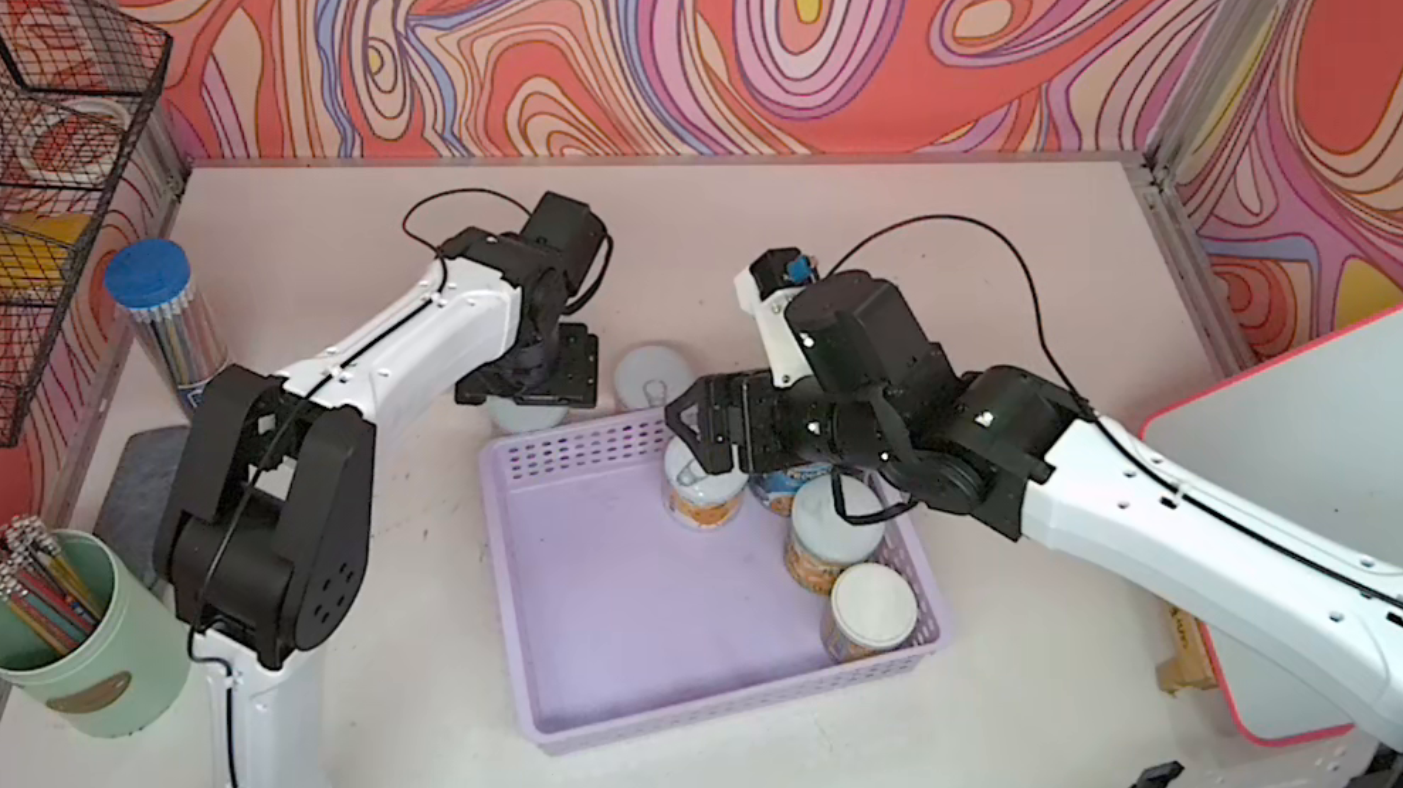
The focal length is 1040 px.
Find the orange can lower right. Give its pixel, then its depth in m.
(870, 605), 0.812 m
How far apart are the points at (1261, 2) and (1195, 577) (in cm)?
82.1
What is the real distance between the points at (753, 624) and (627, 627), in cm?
10.8
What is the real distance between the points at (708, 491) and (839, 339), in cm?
35.1
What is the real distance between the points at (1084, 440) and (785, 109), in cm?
73.9
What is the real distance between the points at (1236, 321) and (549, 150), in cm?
79.7
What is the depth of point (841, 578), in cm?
83.5
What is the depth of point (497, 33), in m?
1.13
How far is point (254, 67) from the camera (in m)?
1.16
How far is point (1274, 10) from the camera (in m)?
1.07
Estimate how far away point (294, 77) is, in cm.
117.0
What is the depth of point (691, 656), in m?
0.86
